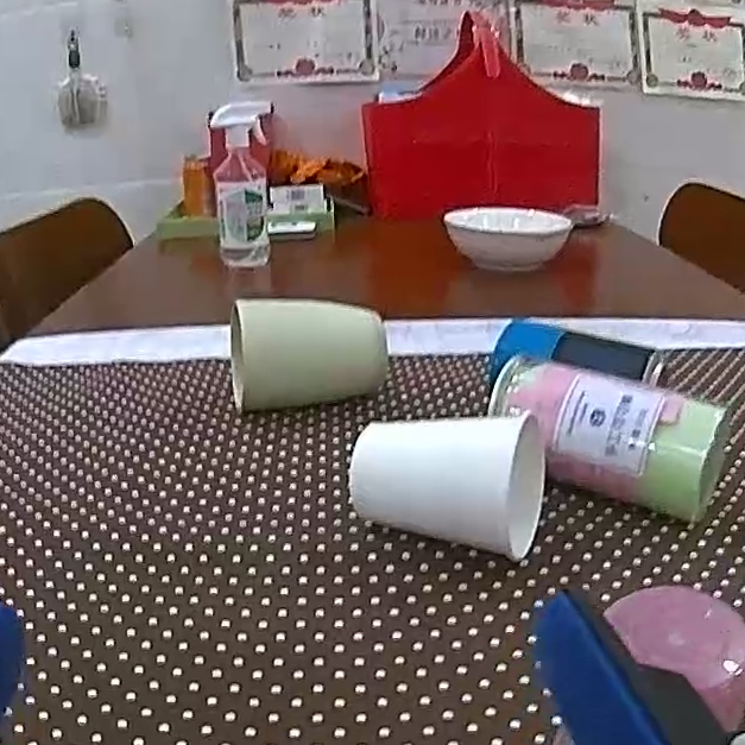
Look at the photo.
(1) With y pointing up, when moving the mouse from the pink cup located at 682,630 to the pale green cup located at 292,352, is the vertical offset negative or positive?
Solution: positive
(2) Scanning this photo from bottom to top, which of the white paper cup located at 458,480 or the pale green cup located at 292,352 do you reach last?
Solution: the pale green cup
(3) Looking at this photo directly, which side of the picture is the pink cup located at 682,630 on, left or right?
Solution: right
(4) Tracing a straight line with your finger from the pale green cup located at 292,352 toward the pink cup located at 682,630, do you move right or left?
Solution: right
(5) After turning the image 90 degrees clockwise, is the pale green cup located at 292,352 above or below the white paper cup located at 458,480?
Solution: above
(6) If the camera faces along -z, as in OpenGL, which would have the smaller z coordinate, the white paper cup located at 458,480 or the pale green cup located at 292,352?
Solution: the pale green cup
